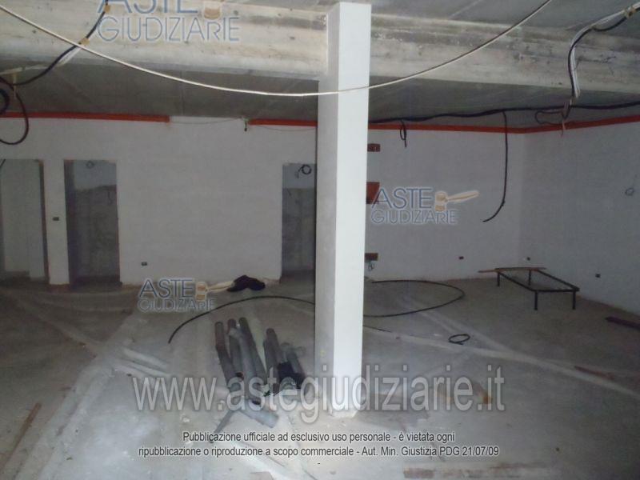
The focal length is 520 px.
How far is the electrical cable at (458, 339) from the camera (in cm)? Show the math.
Endpoints: (447, 340), (470, 338)
Physical size ≈ 25.8 cm
Size in the image = √((470 − 447)² + (340 − 338)²) = 23 px
Depth = focal length × physical size ÷ size in the image = 520 × 25.8 ÷ 23 = 583.3 cm
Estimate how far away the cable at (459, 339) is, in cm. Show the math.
Endpoints: (447, 340), (470, 338)
Physical size ≈ 25.8 cm
Size in the image = √((470 − 447)² + (340 − 338)²) = 23 px
Depth = focal length × physical size ÷ size in the image = 520 × 25.8 ÷ 23 = 583.3 cm
